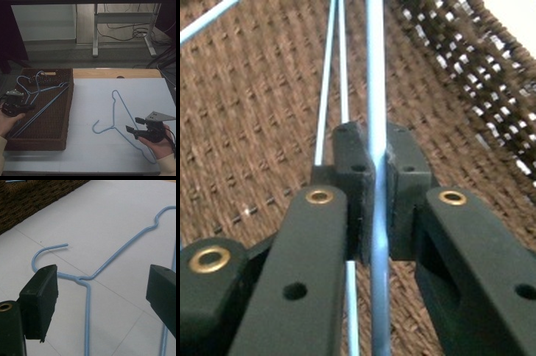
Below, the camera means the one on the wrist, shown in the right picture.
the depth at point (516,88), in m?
0.201 metres

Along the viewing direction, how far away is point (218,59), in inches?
8.5 inches

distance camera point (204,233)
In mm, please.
174 millimetres

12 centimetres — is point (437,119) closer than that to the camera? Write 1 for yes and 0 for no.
0

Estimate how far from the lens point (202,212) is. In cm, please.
17.8 centimetres

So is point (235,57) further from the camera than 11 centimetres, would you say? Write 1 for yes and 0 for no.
1

